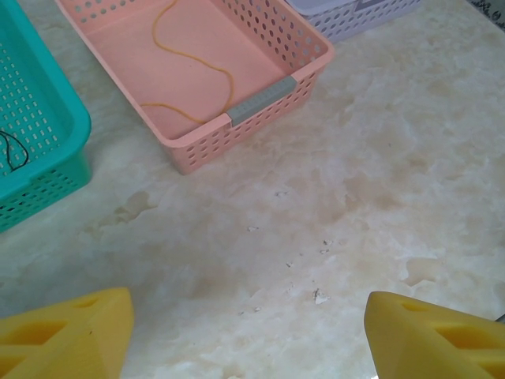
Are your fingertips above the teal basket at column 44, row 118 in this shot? No.
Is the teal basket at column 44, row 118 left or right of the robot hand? Left.
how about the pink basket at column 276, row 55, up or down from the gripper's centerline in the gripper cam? Up.
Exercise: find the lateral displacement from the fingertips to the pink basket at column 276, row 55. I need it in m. Right 0.035 meters.
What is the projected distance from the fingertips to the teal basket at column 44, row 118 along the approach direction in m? ~0.301 meters.
